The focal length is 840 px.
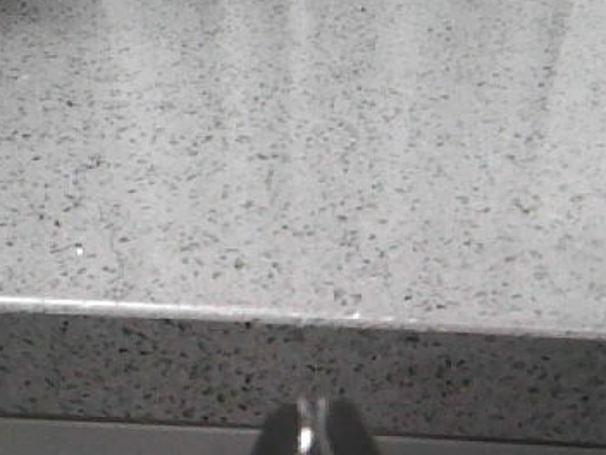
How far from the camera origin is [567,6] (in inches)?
13.62

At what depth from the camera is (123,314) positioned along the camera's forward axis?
0.202 meters

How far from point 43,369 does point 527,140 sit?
157 mm

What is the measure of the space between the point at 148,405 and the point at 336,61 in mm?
148

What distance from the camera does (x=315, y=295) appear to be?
0.205 meters

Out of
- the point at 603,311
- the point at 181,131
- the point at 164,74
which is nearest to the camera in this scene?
the point at 603,311

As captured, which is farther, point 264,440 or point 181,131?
point 181,131

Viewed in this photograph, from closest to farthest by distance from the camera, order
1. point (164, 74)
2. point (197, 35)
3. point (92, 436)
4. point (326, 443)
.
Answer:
point (326, 443) → point (92, 436) → point (164, 74) → point (197, 35)

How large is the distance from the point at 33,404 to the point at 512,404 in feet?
0.400

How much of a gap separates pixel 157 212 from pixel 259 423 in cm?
6.3

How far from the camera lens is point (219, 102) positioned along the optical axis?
0.925 feet

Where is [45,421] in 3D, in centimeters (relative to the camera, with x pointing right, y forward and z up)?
(-6.8, 22.4, -5.1)

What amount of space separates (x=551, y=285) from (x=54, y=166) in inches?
5.72

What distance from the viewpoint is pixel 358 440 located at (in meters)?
0.101

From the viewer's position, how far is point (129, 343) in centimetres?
20.6

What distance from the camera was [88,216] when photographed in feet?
0.757

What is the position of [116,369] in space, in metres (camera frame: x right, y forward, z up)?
(-0.047, 0.211, -0.035)

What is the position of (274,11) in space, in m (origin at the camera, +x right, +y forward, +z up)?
(-0.011, 0.341, 0.087)

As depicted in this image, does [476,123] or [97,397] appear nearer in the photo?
[97,397]

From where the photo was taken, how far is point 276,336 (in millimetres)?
202

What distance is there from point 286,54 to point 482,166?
96 mm

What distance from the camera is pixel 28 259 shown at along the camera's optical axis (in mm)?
216

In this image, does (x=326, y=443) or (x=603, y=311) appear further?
(x=603, y=311)
